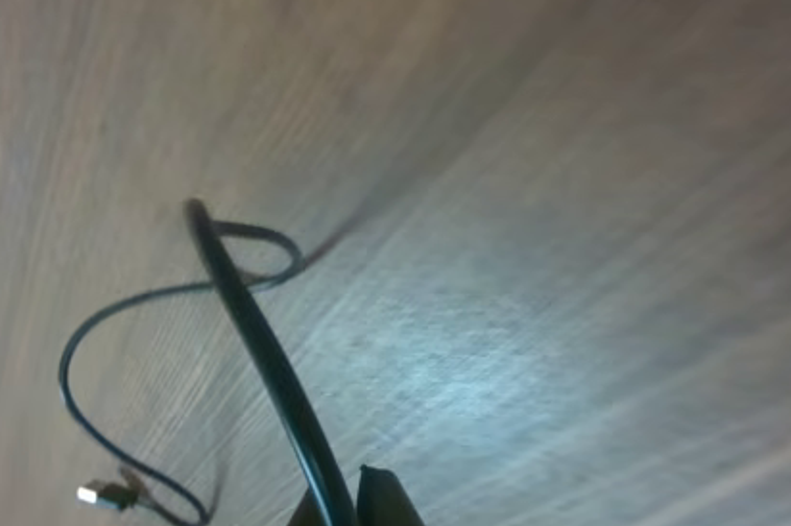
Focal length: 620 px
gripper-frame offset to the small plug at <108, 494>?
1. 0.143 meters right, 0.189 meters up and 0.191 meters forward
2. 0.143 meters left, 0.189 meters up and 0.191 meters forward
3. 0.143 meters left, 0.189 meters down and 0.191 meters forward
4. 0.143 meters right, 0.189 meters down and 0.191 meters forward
3
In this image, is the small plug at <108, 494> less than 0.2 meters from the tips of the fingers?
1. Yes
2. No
2
